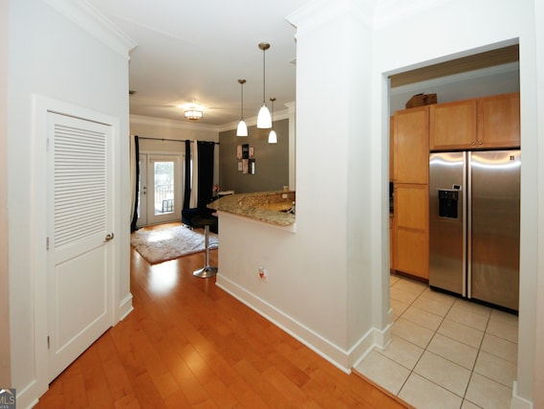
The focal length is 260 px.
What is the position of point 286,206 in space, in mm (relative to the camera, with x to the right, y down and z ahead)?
(217, 33, 4112)

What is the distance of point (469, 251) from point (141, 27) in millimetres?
4059

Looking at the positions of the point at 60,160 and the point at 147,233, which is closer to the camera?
the point at 60,160

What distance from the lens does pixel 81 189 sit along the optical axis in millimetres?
2007

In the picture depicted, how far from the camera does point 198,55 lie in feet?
9.51

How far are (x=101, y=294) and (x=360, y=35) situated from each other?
305 centimetres

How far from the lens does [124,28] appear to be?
227 centimetres

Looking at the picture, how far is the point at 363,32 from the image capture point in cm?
202

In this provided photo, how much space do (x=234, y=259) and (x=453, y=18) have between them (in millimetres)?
2855

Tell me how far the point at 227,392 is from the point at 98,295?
1404 mm

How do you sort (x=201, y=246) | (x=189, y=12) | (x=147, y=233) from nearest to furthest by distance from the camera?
1. (x=189, y=12)
2. (x=201, y=246)
3. (x=147, y=233)

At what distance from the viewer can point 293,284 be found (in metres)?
2.37

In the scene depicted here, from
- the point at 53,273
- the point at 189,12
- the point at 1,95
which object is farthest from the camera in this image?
the point at 189,12

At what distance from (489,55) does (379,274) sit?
9.04 ft

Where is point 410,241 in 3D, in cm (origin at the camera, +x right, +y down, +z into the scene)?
(181, 49, 348)

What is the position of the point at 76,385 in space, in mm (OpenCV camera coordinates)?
(-1387, 1277, 1760)

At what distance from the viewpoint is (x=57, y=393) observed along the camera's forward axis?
170 cm

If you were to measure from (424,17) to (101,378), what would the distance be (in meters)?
3.49

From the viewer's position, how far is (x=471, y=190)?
293 cm

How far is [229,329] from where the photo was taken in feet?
8.12

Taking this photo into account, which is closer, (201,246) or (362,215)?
(362,215)

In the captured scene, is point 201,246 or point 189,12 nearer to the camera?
point 189,12

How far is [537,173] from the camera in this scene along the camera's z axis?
4.53 ft
